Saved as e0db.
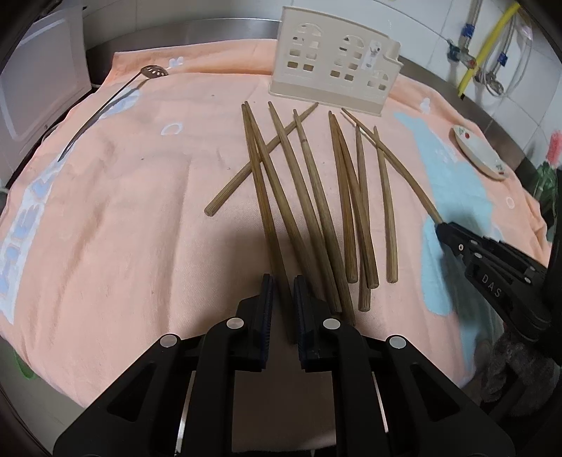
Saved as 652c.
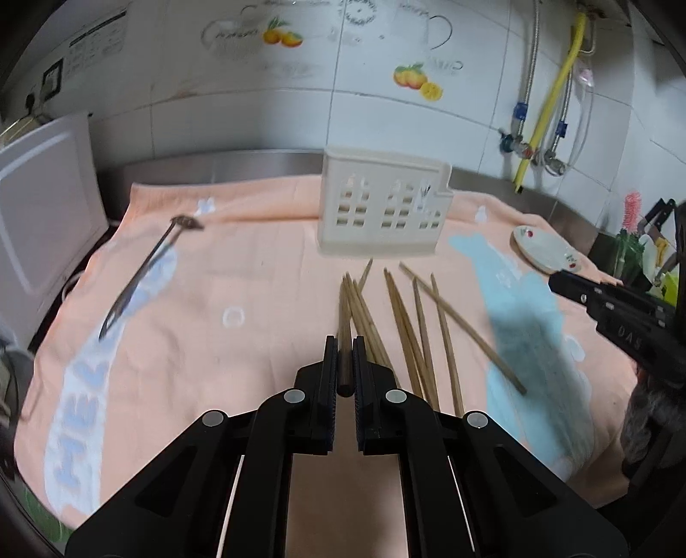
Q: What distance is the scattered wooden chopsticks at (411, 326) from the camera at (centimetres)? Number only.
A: 28.2
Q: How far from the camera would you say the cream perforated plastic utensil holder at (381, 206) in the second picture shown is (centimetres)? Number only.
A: 33.8
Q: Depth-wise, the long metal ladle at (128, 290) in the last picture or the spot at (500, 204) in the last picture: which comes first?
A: long metal ladle at (128, 290) in the last picture
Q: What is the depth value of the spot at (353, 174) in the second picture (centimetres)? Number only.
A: 30.3
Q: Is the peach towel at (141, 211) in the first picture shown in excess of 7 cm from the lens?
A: Yep.
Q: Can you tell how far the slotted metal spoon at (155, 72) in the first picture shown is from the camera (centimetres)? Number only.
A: 25.9
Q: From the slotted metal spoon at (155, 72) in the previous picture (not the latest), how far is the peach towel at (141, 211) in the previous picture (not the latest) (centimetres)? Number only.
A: 31.5
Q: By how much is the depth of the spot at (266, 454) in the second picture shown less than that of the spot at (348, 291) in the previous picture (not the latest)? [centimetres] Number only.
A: 8.2
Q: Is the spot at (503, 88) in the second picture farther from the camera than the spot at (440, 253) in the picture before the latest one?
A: Yep.
